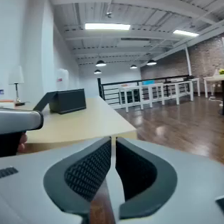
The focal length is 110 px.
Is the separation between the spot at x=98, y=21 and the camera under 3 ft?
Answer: No.
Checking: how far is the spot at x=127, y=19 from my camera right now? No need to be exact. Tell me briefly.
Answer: 8 ft.
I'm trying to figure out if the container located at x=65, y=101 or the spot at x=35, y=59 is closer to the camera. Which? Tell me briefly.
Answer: The container located at x=65, y=101, by the look of it.
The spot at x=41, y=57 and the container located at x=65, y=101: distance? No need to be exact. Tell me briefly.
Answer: 4 ft
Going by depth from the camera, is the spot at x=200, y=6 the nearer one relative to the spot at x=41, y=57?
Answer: No.
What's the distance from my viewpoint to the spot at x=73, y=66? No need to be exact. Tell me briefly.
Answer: About 14 ft.
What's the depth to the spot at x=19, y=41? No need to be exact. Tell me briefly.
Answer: About 3 ft from the camera.
